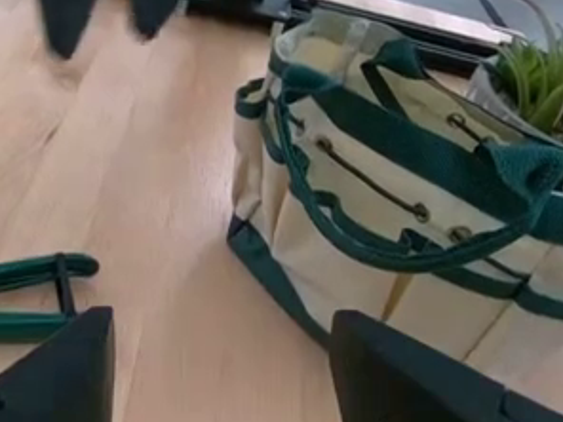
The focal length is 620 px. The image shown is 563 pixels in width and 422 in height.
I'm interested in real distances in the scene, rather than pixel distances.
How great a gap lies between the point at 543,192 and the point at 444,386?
0.632 ft

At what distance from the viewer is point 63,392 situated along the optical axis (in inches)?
2.74

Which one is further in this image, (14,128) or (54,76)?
(54,76)

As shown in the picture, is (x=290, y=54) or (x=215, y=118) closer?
(x=290, y=54)

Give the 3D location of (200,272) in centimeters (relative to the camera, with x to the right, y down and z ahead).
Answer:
(-5.1, 3.9, 38.4)

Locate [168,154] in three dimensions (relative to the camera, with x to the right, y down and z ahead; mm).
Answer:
(-87, -42, 465)

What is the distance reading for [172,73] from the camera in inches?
21.95

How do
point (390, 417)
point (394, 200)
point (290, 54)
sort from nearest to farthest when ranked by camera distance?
point (390, 417), point (394, 200), point (290, 54)

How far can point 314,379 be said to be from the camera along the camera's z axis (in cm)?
35.0

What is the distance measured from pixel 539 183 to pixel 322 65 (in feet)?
0.369

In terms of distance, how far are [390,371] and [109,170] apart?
0.374 metres

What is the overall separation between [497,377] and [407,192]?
116mm

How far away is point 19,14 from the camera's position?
0.559m

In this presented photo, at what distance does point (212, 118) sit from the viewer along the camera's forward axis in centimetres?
52.2

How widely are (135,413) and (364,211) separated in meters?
0.149

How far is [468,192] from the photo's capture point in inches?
10.66

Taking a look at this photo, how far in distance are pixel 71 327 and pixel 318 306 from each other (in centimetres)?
26.9

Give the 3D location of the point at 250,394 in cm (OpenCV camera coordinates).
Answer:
(-1.8, 9.8, 32.9)

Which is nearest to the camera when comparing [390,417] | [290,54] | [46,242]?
[390,417]

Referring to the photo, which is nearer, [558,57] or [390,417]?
[390,417]

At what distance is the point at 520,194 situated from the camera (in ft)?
0.854

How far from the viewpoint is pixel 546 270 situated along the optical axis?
11.08 inches

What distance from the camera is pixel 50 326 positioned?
11.91 inches
